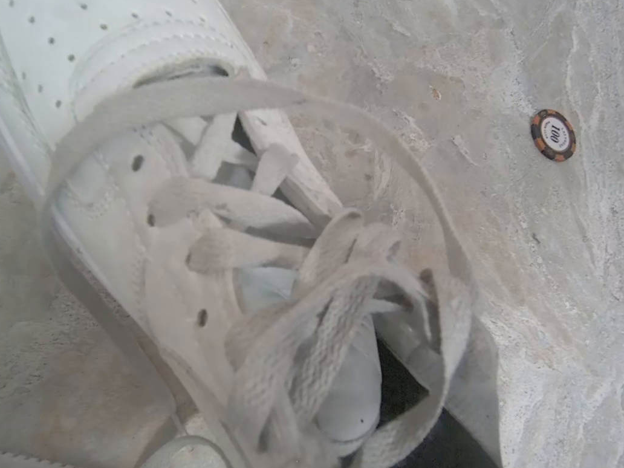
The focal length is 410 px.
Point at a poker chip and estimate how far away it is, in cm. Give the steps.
Position in the image: (554, 134)
Endpoints: (536, 112), (569, 158)
Size in pixels = √((569 − 536)² + (158 − 112)²) = 57 px
Real size ≈ 4.1 cm
Depth = focal length × real size / size in pixels = 410 × 4.1 / 57 = 29.5 cm
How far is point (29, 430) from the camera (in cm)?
17.2
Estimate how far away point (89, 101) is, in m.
0.115
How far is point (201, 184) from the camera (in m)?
0.106
